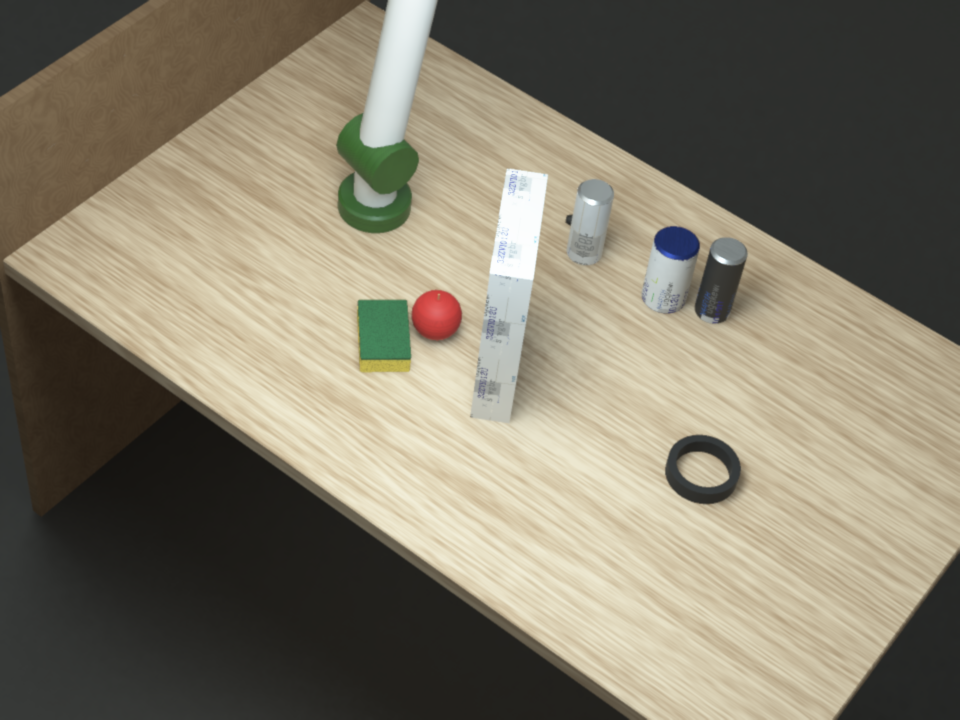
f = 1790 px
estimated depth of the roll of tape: 8 ft
